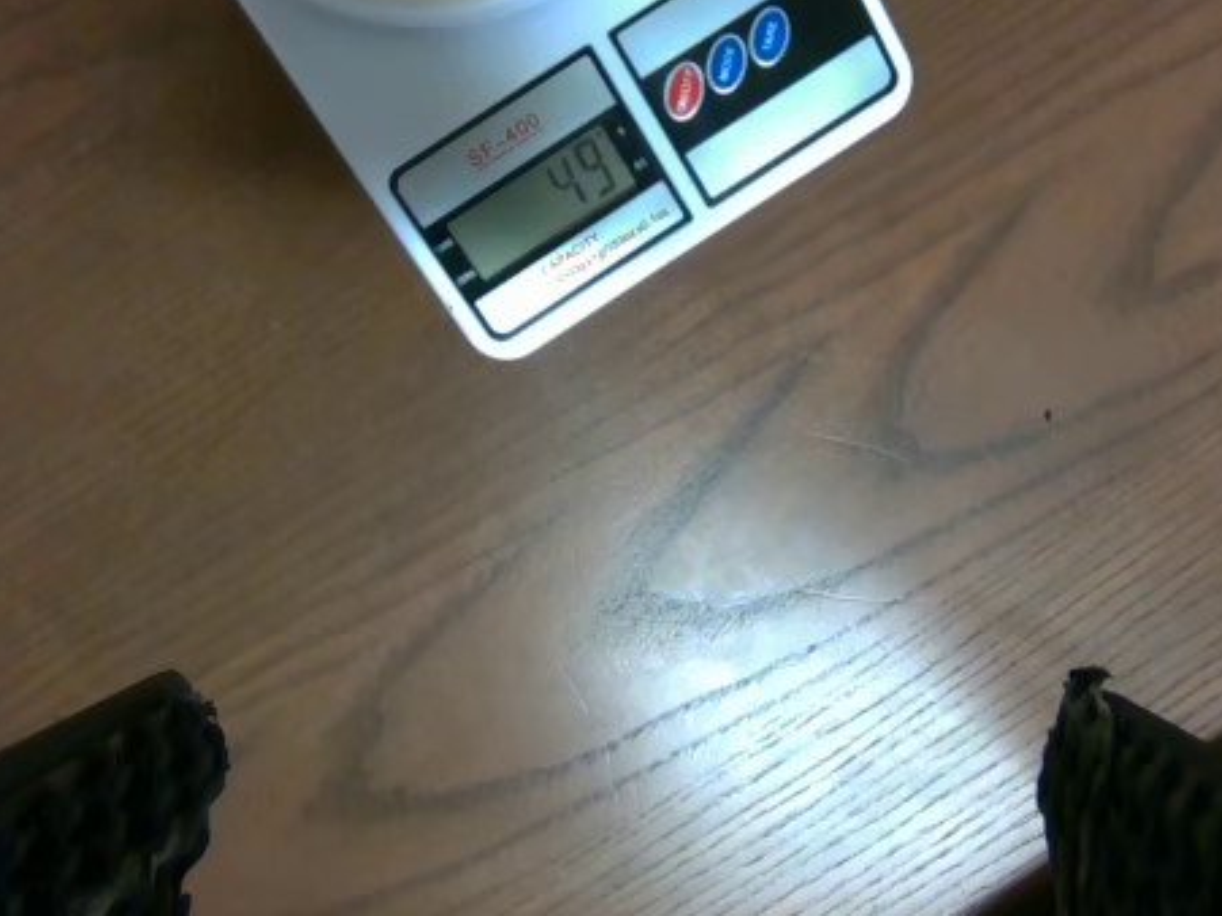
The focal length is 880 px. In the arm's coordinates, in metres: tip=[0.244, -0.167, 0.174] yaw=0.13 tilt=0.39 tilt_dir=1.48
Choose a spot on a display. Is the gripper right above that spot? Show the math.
Display: pixel (570, 185)
Going straight down, the gripper lands at: (586, 494)
Offset right in the image ~ -0.005 m
Offset up in the image ~ 0.090 m
Image right, in the arm's axes = (cos(yaw), sin(yaw)) = (cos(0.13), sin(0.13)) = (0.992, 0.130)
Image up, in the arm's axes = (-sin(yaw), cos(yaw)) = (-0.130, 0.992)
Move = offset right * image right + offset up * image up = -0.005 * (0.992, 0.130) + 0.090 * (-0.130, 0.992) = (-0.017, 0.089) m
New position = tip + move = (0.244, -0.167) + (-0.017, 0.089) = (0.227, -0.078) m
Length of the move = sqrt((-0.017)**2 + 0.089**2) = 0.091 m
Lined up (within 0.02 m)? 0.091 >= 0.02, so no
